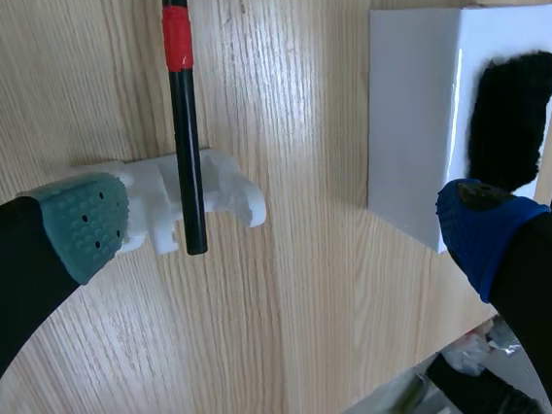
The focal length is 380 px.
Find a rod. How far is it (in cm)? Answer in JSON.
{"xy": [181, 112], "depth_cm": 18.5}
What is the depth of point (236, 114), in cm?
23.1
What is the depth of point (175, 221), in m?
0.23
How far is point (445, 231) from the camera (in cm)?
10.2
